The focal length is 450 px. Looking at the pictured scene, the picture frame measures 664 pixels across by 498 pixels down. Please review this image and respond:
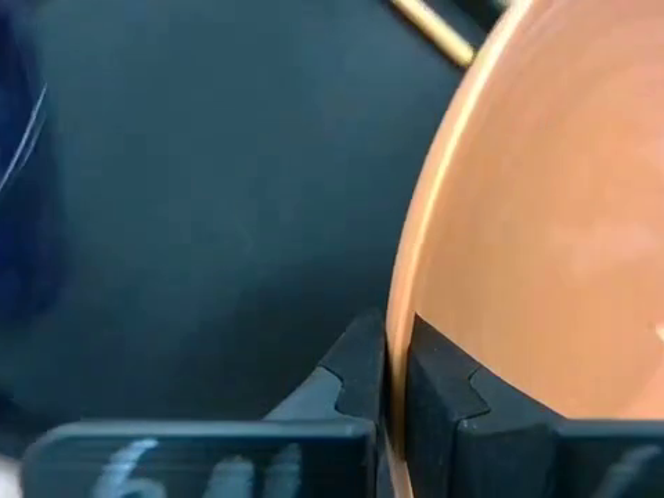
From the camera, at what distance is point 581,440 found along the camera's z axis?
35 mm

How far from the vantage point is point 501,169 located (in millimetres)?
115

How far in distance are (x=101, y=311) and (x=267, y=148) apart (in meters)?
0.139

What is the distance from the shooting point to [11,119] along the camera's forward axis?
0.242 metres

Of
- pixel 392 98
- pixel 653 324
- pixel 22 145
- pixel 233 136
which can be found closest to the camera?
pixel 653 324

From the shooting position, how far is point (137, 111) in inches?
10.60

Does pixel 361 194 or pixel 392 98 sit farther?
pixel 392 98

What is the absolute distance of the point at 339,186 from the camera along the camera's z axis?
311mm

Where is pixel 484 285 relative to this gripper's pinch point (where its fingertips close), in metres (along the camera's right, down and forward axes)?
(0.028, -0.010, 0.012)

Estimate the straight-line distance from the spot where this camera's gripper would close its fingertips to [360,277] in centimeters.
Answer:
19.1

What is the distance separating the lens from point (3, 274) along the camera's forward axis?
0.736ft

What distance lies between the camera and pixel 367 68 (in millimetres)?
346

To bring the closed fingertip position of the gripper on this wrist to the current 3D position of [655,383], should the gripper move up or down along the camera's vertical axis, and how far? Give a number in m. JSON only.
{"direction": "down", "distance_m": 0.025}

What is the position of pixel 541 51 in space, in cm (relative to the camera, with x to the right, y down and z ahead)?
(5.2, -4.8, 10.8)

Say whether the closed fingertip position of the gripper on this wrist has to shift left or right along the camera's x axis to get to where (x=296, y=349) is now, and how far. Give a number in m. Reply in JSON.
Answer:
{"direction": "left", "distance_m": 0.036}

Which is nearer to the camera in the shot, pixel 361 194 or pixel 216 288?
pixel 216 288

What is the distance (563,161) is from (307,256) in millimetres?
186

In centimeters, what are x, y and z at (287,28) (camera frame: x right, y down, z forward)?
(-3.3, -16.0, 32.7)

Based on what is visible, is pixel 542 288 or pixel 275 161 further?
pixel 275 161

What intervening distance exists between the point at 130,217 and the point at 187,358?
0.085 m

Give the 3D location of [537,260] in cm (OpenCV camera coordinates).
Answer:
(6.0, 0.3, 12.8)

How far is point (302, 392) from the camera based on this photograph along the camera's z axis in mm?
65

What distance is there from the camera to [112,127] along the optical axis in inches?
10.29

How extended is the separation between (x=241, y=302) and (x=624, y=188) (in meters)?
0.201

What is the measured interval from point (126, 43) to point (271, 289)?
174 millimetres

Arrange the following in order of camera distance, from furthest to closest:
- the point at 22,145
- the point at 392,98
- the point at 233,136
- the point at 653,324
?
the point at 392,98 > the point at 233,136 > the point at 22,145 > the point at 653,324

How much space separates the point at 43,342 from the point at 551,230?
0.233 metres
